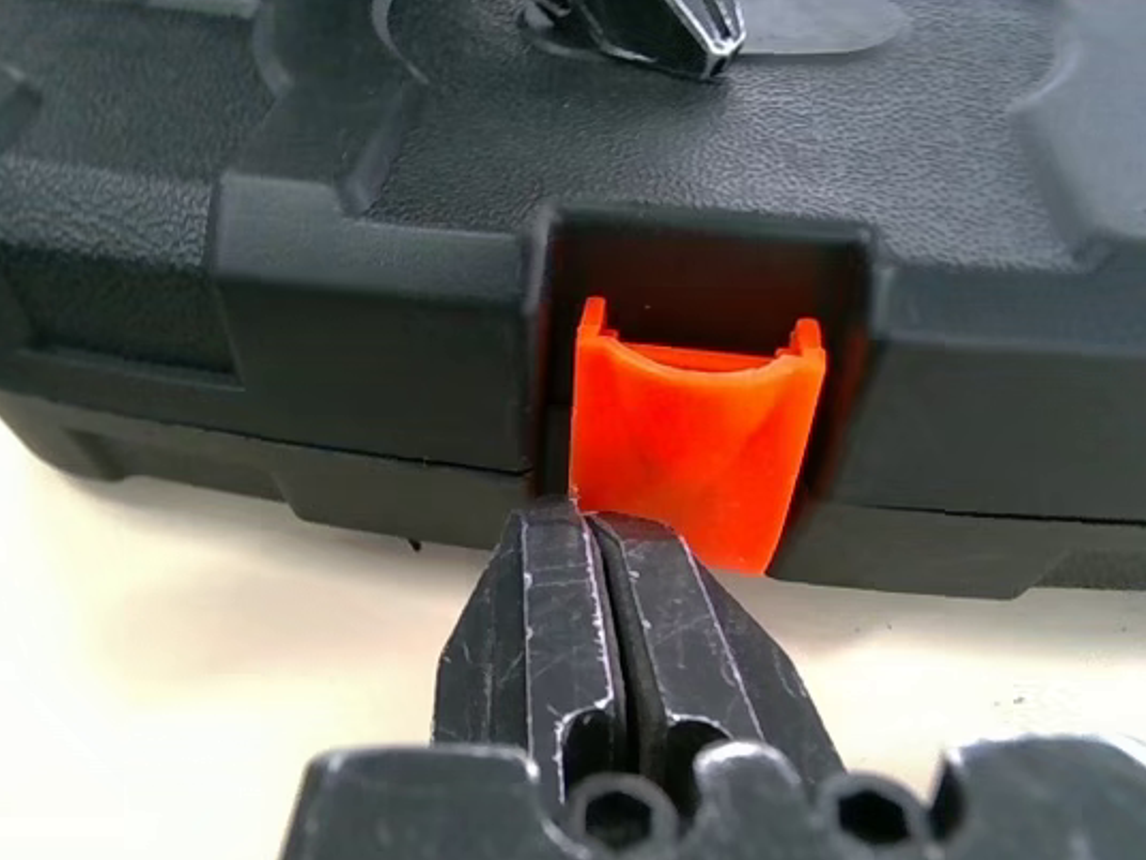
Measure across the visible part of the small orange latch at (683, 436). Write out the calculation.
Actual size ≈ 2.7 cm
Edges: (573, 425), (805, 448)
Size in the image = √((805 - 573)² + (448 - 425)²) = 233 px
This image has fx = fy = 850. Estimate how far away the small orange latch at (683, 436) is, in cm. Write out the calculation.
Distance = focal length × actual size / size in the image = 850 × 2.7 / 233 = 9.8 cm
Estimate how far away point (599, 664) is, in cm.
6.4
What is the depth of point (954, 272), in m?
0.087
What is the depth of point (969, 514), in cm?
10.7
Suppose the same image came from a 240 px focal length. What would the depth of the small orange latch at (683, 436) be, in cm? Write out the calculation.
Distance = focal length × actual size / size in the image = 240 × 2.7 / 233 = 2.8 cm
